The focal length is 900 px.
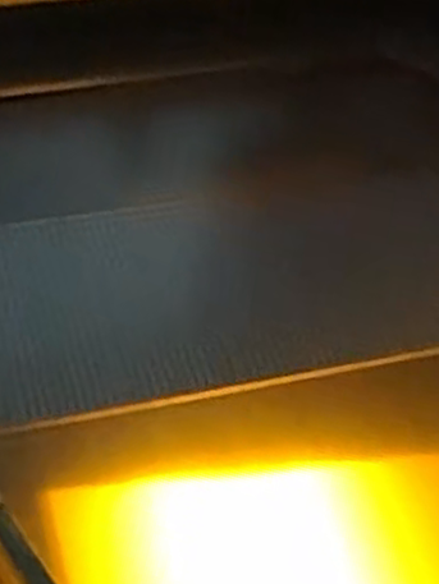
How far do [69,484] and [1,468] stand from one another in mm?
155

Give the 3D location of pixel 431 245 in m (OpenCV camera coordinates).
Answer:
(0.240, -0.051, 1.038)

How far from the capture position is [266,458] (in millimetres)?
955

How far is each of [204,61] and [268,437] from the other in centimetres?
46.1

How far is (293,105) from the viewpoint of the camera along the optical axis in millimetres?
1123

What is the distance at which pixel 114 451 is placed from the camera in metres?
0.892

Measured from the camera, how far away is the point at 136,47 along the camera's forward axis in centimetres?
105.8

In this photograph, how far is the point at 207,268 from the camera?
1112mm

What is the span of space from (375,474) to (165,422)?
26.4 centimetres

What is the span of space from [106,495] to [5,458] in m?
0.200

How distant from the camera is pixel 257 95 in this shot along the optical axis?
1118mm

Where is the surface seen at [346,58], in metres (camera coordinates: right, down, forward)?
(0.158, -0.293, 1.154)

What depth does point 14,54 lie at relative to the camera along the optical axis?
1.026 meters

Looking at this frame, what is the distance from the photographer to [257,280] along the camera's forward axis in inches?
43.69

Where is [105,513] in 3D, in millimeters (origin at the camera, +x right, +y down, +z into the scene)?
(-120, 232, 926)

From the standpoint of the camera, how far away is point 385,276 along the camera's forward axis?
3.471ft
